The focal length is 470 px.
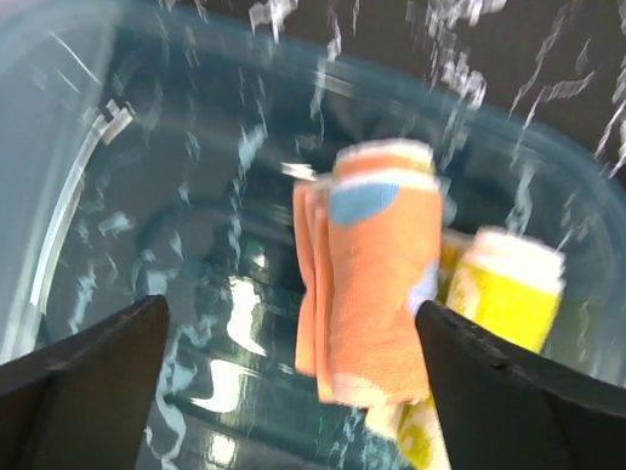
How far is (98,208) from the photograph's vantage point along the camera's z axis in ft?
1.027

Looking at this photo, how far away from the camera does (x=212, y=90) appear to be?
0.314 metres

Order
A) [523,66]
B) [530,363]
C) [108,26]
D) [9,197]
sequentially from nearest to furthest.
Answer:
1. [530,363]
2. [108,26]
3. [9,197]
4. [523,66]

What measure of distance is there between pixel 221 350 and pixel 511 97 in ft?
0.819

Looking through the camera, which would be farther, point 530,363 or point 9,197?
point 9,197

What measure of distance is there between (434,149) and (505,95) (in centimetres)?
5.8

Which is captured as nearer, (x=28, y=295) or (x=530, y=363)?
(x=530, y=363)

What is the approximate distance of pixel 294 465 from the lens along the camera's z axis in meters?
0.296

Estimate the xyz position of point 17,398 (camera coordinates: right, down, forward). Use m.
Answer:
(-0.045, 0.025, 0.069)

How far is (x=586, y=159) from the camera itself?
30.7 cm

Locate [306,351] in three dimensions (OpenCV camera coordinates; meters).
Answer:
(-0.004, 0.068, 0.276)

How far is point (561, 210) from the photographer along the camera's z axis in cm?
30.5

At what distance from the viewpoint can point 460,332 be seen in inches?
4.67

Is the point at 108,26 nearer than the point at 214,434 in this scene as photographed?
Yes

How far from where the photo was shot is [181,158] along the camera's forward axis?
1.031 ft

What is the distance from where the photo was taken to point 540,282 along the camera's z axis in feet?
0.779

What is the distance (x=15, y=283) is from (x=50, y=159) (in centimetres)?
8.4

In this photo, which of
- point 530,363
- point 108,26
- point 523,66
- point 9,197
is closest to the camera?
point 530,363

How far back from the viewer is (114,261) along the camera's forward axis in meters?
0.310

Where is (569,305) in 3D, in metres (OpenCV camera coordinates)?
(0.162, 0.045, 0.300)

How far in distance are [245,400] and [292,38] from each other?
24.1 centimetres

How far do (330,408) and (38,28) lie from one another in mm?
273

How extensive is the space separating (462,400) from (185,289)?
0.228 meters
